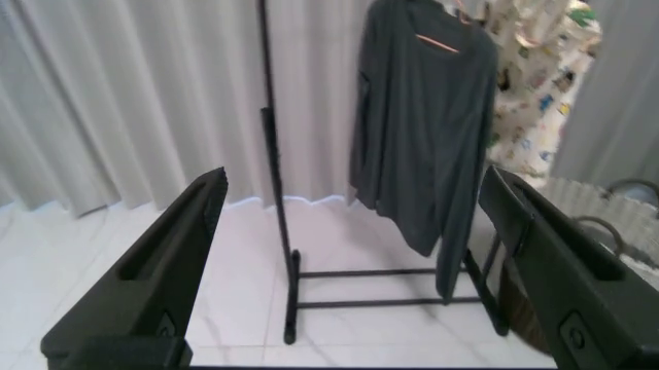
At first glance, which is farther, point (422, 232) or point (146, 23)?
point (146, 23)

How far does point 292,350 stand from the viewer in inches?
43.17

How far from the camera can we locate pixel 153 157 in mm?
1546

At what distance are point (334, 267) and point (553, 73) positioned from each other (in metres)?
1.003

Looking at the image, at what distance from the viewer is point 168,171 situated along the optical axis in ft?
5.272

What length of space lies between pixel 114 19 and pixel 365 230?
51.53 inches

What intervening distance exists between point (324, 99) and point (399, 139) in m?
0.642

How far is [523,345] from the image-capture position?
1.093m

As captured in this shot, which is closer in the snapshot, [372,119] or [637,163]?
[372,119]

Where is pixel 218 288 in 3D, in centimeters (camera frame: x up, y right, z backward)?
(-39.5, -42.3, -130.4)

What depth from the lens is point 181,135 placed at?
1500 millimetres

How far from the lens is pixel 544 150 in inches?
29.43

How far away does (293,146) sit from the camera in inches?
62.46

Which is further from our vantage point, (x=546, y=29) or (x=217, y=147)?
(x=217, y=147)

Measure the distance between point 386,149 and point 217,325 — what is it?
0.843 metres

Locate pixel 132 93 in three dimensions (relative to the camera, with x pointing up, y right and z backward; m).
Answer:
(0.392, -0.806, -1.370)

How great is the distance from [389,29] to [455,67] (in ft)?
0.613

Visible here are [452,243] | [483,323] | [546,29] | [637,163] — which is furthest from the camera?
[637,163]

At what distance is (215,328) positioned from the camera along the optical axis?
3.822ft

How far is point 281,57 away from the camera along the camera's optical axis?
4.416 ft

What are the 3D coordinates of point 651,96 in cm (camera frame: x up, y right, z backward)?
(40.2, 141.5, -144.5)

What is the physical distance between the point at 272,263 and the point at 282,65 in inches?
32.42

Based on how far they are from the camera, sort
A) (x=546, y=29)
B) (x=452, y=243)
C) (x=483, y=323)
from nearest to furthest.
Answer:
1. (x=546, y=29)
2. (x=452, y=243)
3. (x=483, y=323)
